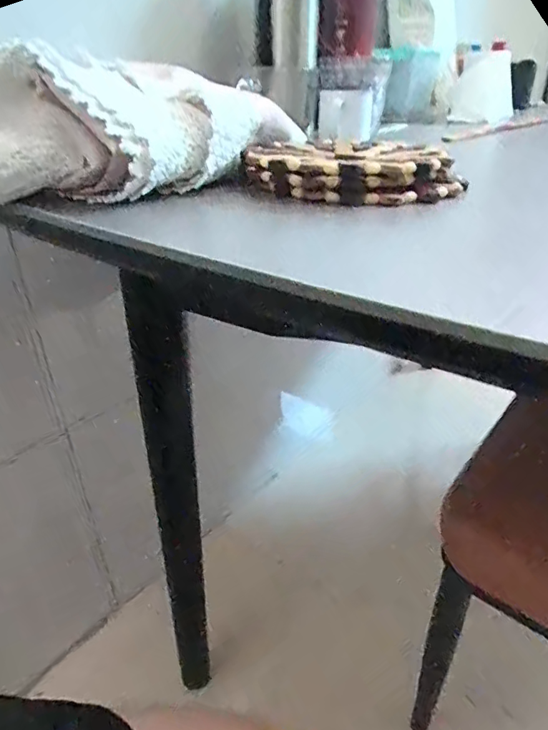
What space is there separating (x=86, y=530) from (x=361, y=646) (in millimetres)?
469

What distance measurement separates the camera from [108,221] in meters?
0.352

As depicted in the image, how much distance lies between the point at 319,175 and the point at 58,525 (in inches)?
21.07

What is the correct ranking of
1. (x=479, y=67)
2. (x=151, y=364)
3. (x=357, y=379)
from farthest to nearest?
(x=357, y=379)
(x=479, y=67)
(x=151, y=364)

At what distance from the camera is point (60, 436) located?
577mm

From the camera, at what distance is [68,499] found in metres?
0.615

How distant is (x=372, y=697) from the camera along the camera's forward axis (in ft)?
2.463

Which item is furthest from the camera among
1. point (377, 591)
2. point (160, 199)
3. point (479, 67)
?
point (479, 67)

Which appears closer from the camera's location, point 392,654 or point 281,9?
point 281,9

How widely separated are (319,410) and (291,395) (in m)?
0.102

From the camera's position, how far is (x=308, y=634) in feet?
2.600

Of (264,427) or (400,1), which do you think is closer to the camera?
(400,1)

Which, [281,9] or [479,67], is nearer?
[281,9]

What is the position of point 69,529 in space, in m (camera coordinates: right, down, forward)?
(-0.260, 0.209, 0.627)

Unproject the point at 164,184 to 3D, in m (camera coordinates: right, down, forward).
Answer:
(-0.076, -0.126, 0.345)

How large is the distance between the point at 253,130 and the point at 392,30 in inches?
26.16

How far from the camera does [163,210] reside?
0.376 m

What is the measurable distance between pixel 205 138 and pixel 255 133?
0.236ft

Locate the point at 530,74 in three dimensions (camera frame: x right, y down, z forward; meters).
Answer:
(0.521, -0.589, 1.002)

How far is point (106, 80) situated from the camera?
35.4 cm

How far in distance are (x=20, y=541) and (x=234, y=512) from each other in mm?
624

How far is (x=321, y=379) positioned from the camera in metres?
1.323

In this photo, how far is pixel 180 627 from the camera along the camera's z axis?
0.658m
